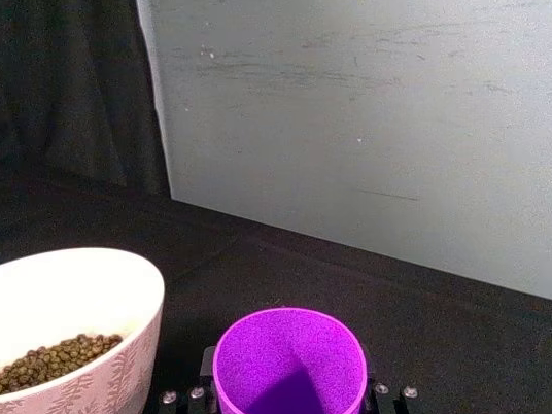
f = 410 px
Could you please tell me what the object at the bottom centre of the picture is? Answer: A purple cup
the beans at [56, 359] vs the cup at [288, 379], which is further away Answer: The beans.
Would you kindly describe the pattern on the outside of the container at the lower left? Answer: It has a leafy, fern-like pattern on a pale pink background.
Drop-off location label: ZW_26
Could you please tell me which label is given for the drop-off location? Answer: The drop-off location label is ZW_26.
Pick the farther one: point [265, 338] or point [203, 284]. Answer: Point [203, 284].
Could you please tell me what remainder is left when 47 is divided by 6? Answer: The remainder is 5 when 47 is divided by 6.
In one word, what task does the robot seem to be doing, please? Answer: Pouring
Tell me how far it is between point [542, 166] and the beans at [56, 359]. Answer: Around 24.2 inches.
